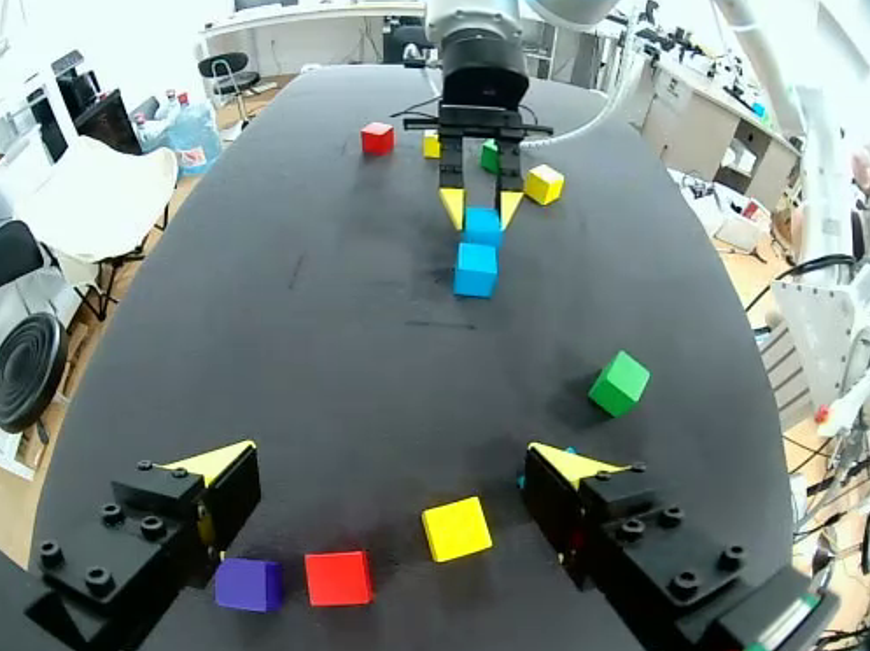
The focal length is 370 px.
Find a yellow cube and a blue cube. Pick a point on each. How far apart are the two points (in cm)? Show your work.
Yellow cube: pixel (456, 529), depth ≈ 16.8 cm
Blue cube: pixel (475, 270), depth ≈ 27.2 cm
Gap across the image ≈ 14.9 cm
Depth gap = 27.2 − 16.8 = 10.4 cm
Straight-line distance = √(gap across the image² + depth gap²) = √(14.9² + 10.4²) = 18.2 cm
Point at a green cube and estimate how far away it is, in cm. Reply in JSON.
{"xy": [620, 385], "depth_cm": 21.1}
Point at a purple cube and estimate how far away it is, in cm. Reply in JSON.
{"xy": [251, 585], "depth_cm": 14.6}
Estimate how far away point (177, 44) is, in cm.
172.4
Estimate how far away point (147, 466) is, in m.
0.070
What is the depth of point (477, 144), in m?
0.448
